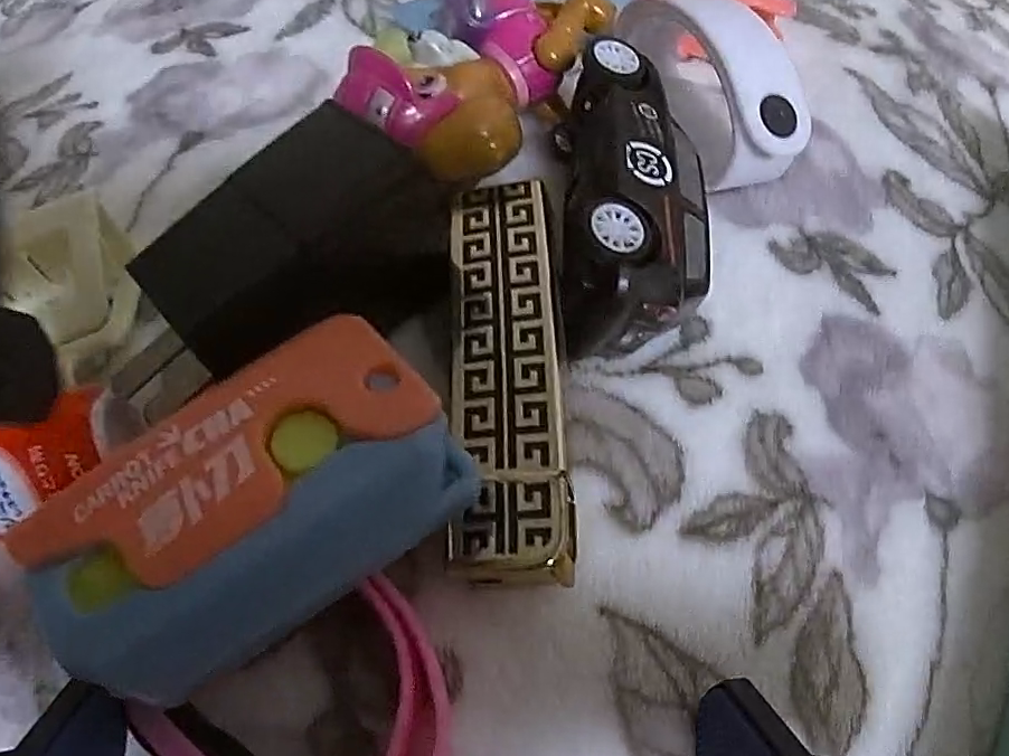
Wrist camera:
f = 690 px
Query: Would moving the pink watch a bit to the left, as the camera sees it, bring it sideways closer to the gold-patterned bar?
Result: no
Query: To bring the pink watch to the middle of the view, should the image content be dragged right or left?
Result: right
